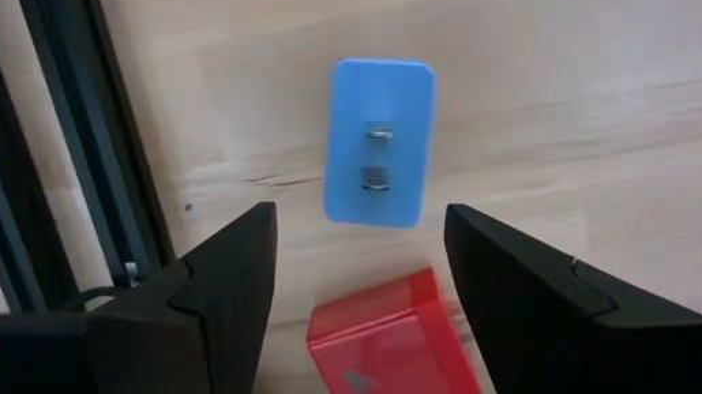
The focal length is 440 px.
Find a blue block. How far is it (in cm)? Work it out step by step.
Location: (380, 127)
Endpoints: (373, 224), (386, 59)
Size in pixels = sqrt((386 - 373)**2 + (224 - 59)**2) = 166 px
Actual size ~ 4.8 cm
Depth = focal length * actual size / size in pixels = 440 * 4.8 / 166 = 12.7 cm
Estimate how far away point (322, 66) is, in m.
0.176
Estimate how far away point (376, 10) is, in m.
0.169
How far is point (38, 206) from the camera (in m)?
0.202
